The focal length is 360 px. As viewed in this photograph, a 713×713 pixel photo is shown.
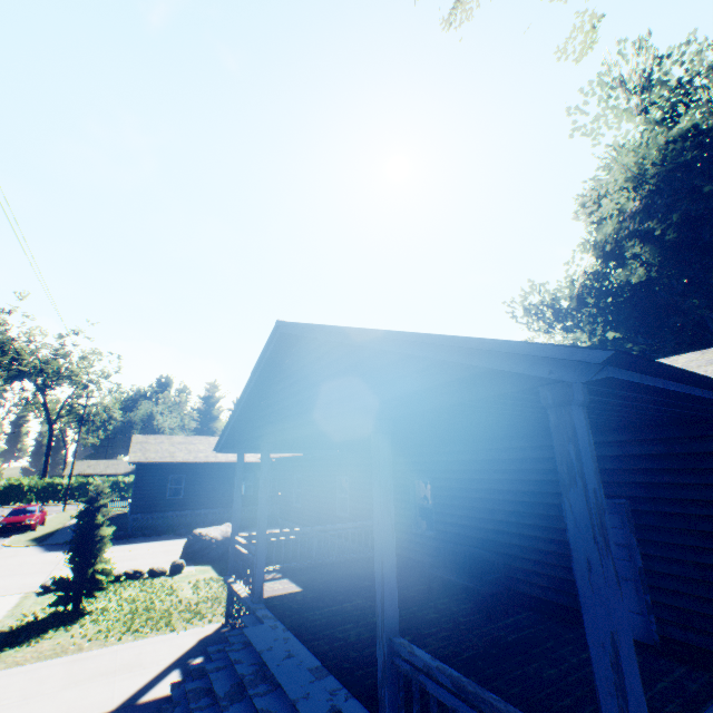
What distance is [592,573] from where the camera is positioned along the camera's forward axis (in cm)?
236

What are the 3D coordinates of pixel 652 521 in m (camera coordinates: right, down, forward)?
(5.03, 2.81, 6.06)

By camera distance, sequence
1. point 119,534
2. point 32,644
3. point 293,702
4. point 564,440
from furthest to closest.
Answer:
1. point 119,534
2. point 32,644
3. point 293,702
4. point 564,440

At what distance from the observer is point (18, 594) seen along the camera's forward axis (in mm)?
11719

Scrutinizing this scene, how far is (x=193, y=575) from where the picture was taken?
45.3 ft

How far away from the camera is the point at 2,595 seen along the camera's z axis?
1162 cm

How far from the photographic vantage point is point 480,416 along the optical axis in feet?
14.7

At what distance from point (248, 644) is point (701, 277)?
89.7 ft

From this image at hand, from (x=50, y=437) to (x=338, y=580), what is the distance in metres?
68.3

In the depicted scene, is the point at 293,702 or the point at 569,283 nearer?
the point at 293,702

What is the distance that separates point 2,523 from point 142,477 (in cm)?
846

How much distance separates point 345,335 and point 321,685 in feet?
15.5

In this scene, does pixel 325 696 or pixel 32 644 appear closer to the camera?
pixel 325 696

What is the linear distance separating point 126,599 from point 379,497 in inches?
458

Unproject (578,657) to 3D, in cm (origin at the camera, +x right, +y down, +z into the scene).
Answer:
(348, 472, 558)

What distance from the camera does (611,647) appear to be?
2.21 metres

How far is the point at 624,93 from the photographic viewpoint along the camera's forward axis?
2003 cm

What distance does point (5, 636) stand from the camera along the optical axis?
880 centimetres

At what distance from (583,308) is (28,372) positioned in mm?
69009

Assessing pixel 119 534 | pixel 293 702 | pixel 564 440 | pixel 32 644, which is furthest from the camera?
pixel 119 534

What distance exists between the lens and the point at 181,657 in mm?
7773

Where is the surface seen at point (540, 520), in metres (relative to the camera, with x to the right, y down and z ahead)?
(3.97, 3.54, 7.68)

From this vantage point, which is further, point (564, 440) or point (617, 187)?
point (617, 187)
